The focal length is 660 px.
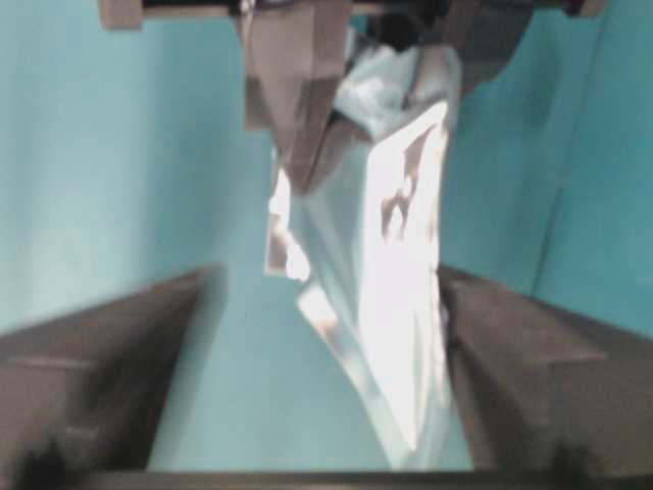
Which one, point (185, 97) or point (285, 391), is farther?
point (285, 391)

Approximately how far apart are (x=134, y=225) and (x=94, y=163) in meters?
0.030

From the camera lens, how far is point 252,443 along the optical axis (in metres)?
0.337

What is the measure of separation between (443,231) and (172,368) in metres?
0.194

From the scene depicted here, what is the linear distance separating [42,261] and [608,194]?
259 mm

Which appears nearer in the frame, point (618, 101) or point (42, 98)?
point (42, 98)

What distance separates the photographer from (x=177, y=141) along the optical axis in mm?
273

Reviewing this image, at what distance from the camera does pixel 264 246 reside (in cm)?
29.6

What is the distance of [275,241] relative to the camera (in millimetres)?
295

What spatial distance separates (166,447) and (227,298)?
0.285 feet

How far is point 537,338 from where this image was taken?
0.325ft

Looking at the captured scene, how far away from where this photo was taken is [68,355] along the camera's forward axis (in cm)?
9.4

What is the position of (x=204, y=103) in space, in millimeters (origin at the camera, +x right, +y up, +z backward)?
(-48, 61, -269)

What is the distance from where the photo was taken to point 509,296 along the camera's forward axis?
121mm

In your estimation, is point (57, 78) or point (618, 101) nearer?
point (57, 78)

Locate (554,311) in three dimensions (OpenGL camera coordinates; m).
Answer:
(0.039, -0.010, -0.111)

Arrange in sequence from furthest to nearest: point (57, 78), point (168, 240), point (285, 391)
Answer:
1. point (285, 391)
2. point (168, 240)
3. point (57, 78)

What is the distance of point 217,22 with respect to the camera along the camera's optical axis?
0.845 feet

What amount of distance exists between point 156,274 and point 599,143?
0.209m

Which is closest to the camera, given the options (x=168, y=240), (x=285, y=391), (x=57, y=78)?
(x=57, y=78)

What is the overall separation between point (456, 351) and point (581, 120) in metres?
0.202

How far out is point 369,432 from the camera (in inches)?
13.57

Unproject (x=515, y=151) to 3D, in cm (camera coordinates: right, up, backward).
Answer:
(8.7, 4.6, -29.8)
